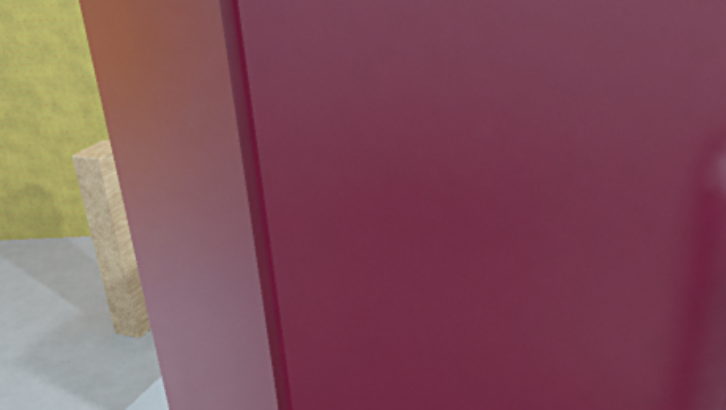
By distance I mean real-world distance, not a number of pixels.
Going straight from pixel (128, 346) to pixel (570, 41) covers 2.666 m.
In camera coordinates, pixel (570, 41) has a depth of 0.277 m.
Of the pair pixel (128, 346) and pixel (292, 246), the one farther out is pixel (128, 346).
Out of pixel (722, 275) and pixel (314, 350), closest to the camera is pixel (314, 350).
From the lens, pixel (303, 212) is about 0.256 m away.
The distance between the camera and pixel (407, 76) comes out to 0.255 m.
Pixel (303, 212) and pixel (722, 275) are 0.207 m apart.
